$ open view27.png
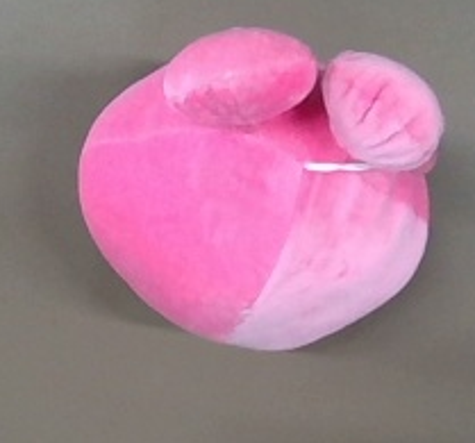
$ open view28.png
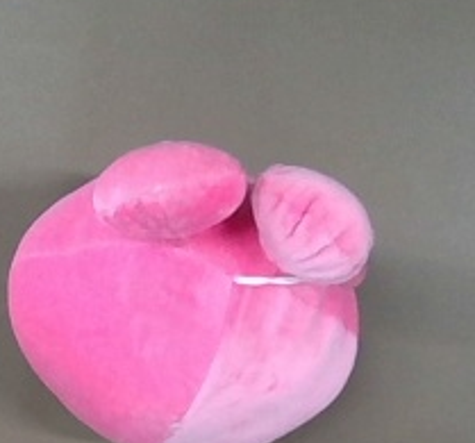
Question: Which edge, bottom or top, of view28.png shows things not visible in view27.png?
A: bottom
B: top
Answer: B: top

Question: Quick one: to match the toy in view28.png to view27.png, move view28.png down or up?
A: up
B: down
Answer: A: up

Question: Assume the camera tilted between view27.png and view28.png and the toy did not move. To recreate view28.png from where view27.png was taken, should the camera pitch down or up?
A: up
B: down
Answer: A: up

